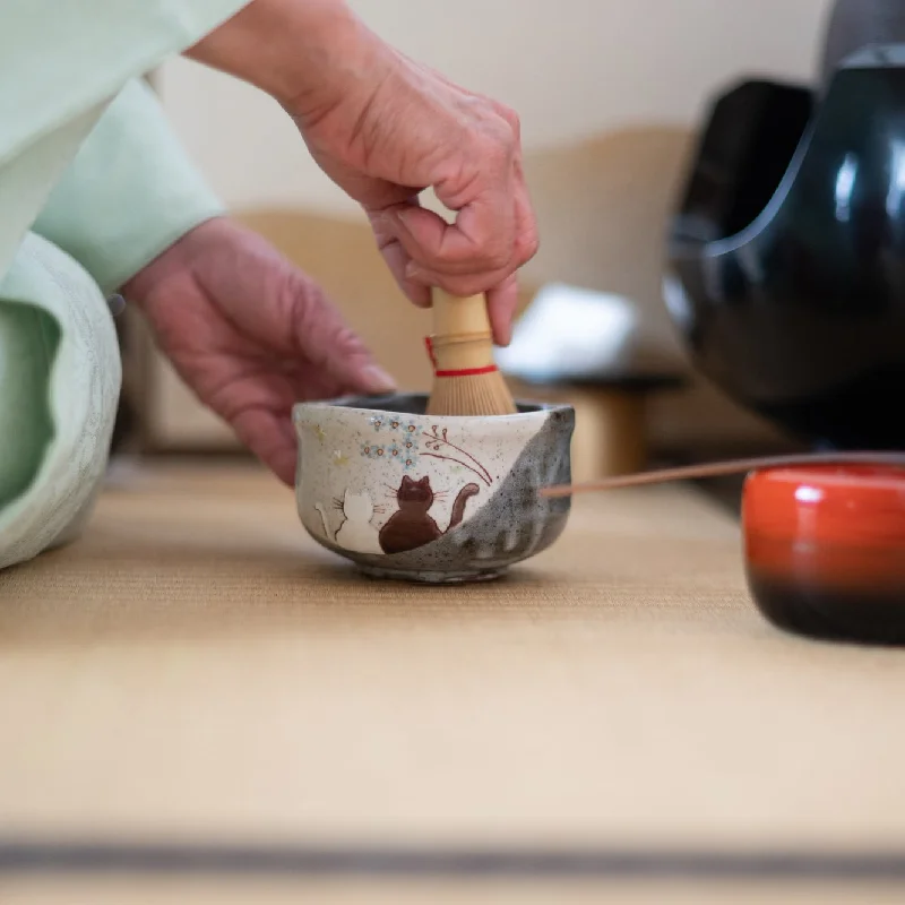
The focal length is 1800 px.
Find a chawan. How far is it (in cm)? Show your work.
Position in the image: (431, 484)
Opposite edges: (298, 477), (567, 498)
Size in pixels = √((567 - 298)² + (498 - 477)²) = 270 px
True size ≈ 11.1 cm
Depth = focal length · true size / size in pixels = 1800 · 11.1 / 270 = 74.0 cm
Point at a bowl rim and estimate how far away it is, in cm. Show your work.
Position in the image: (376, 407)
Opposite edges: (294, 403), (572, 412)
Size in pixels = √((572 - 294)² + (412 - 403)²) = 278 px
True size ≈ 12.5 cm
Depth = focal length · true size / size in pixels = 1800 · 12.5 / 278 = 80.9 cm
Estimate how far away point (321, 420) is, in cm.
74.9
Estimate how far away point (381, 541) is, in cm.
74.5
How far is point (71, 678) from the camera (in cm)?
62.5
